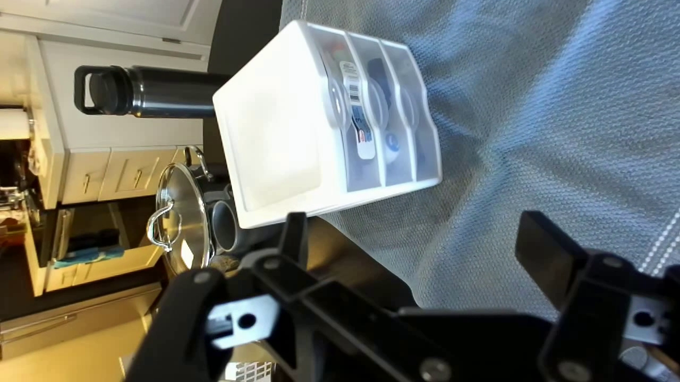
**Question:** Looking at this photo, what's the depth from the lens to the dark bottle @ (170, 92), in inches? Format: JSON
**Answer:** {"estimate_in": 24.5}

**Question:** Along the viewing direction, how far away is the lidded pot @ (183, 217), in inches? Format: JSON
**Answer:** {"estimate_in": 30.1}

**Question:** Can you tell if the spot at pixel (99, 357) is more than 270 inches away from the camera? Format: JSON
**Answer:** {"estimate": false}

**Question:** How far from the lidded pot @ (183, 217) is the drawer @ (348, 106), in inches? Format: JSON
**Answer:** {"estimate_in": 20.5}

